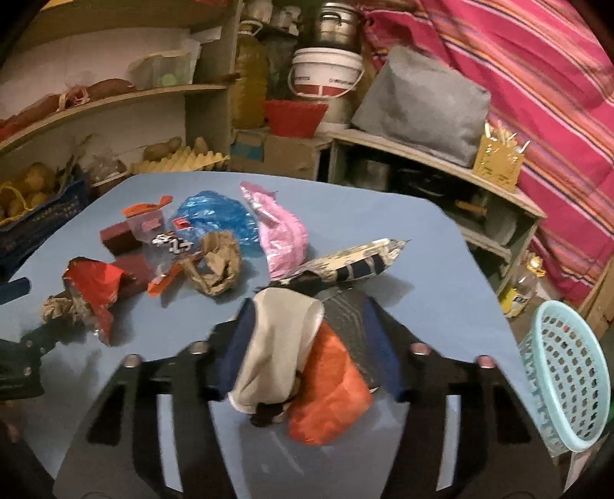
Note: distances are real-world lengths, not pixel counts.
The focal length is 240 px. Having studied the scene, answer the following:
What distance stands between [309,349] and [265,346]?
0.070 feet

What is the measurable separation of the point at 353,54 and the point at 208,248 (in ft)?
3.108

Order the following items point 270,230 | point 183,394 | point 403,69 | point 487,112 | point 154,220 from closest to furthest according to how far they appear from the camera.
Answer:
point 183,394, point 154,220, point 270,230, point 487,112, point 403,69

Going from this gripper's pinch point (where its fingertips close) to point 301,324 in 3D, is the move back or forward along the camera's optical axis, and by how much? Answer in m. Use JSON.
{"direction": "back", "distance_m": 0.024}

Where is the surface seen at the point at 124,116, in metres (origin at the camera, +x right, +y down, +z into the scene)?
(-0.629, -0.444, 0.544)

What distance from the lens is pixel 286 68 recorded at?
2.814ft

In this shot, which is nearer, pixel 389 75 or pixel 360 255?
pixel 360 255

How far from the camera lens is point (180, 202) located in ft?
1.147

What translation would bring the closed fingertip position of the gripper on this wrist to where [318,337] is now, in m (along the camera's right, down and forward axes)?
(0.005, 0.011, -0.015)

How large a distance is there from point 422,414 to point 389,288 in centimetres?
20.2

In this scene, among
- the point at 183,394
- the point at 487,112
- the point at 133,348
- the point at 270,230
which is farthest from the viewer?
the point at 487,112

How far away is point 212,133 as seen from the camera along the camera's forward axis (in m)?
0.757

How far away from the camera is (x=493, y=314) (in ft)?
0.667

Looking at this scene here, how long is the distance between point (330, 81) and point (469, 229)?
750mm

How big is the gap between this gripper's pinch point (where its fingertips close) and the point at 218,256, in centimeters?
11.1

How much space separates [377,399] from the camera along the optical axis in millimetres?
140

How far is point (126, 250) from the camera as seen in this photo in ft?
0.764

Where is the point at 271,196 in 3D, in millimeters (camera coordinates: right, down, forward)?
(-42, -58, 281)

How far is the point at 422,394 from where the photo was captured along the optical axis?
0.052 m

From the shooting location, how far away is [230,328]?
0.086m

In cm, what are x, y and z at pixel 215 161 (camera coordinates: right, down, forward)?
(-30.6, -27.8, 72.4)

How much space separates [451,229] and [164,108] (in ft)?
3.273

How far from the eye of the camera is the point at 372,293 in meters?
0.230

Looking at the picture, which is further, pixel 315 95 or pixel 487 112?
pixel 315 95

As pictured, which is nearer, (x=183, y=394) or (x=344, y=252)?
(x=183, y=394)

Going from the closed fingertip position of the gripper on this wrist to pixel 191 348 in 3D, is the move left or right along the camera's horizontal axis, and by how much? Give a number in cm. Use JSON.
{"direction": "left", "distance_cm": 4.1}

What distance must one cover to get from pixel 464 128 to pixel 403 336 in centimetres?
76.7
